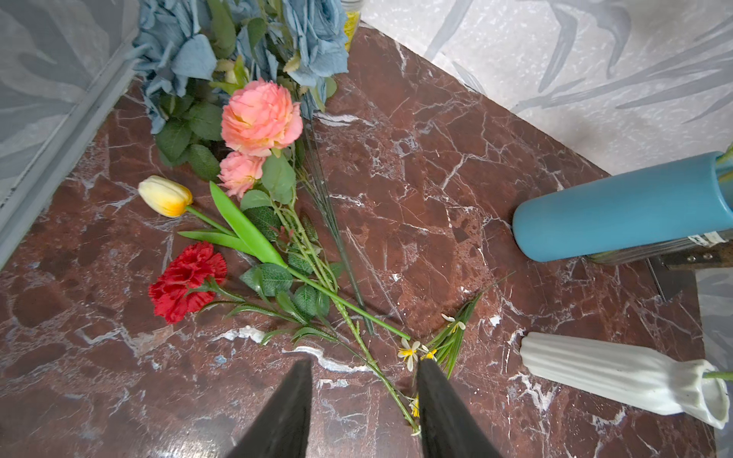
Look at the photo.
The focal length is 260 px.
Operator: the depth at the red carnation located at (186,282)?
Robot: 0.227 m
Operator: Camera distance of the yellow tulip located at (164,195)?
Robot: 0.256 m
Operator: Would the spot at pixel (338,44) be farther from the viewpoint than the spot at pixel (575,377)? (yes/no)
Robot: no
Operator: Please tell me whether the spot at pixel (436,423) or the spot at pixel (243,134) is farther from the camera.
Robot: the spot at pixel (243,134)
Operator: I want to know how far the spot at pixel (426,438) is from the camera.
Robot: 0.081 m
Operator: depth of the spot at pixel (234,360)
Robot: 0.272 m
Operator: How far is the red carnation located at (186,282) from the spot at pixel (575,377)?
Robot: 0.453 m
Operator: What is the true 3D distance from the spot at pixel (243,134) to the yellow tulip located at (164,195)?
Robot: 0.109 m
